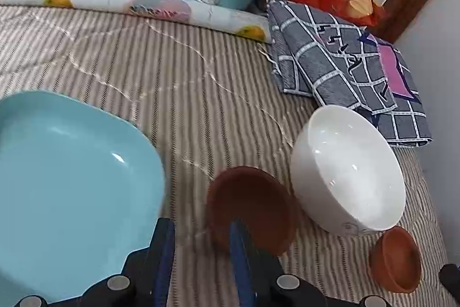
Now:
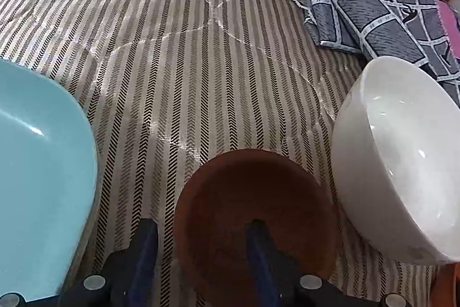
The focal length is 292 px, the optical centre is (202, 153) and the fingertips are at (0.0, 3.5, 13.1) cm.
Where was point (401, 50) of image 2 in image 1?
[341, 97]
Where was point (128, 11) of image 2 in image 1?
[147, 63]
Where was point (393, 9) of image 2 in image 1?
[341, 61]
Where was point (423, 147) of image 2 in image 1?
[355, 162]
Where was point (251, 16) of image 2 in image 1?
[234, 68]
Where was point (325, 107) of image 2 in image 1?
[286, 138]
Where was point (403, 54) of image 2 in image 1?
[342, 100]
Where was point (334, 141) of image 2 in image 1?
[292, 160]
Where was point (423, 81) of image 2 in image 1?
[356, 120]
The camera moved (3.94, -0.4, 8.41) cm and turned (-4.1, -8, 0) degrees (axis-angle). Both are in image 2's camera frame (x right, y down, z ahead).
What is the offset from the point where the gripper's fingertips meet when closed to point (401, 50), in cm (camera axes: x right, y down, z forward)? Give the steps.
Same point in image 1: (341, 97)
Lens distortion: too large to triangulate
Depth ≈ 15.6 cm
Right of the camera ≈ 13.6 cm
Down from the camera ≈ -7.0 cm
Offset = (right, down, depth) - fingertips = (13.6, -7.0, 15.6) - (0.0, 3.5, 13.1) = (13.6, -10.5, 2.5) cm
Between the fingers? no
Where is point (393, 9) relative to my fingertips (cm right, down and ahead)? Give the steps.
Same point in image 1: (341, 61)
Lens distortion: too large to triangulate
Depth ≈ 21.3 cm
Right of the camera ≈ 18.7 cm
Down from the camera ≈ -14.0 cm
Offset = (right, down, depth) - fingertips = (18.7, -14.0, 21.3) - (0.0, 3.5, 13.1) = (18.7, -17.5, 8.2) cm
Between the fingers? no
